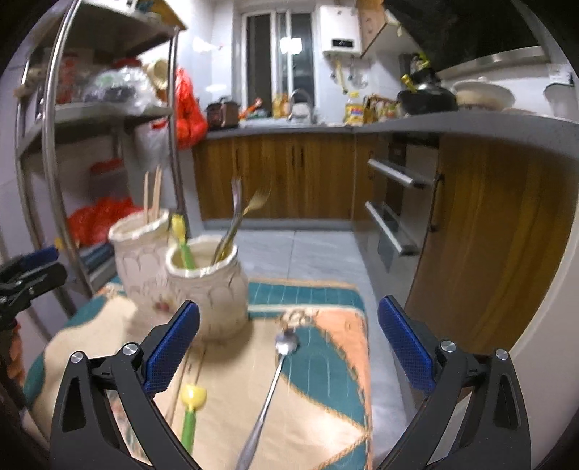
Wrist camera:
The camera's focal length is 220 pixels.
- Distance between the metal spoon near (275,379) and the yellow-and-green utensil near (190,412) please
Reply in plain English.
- Measured in 3D, the distance from the metal spoon near (275,379) to the yellow-and-green utensil near (190,412) is 9.2 cm.
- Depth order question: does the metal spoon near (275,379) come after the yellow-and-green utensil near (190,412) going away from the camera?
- yes
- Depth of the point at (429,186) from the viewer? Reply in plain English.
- The point at (429,186) is at a depth of 48.5 cm.
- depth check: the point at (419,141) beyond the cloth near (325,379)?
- yes
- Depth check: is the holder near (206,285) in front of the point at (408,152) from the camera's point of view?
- yes
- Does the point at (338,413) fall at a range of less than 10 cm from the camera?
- no
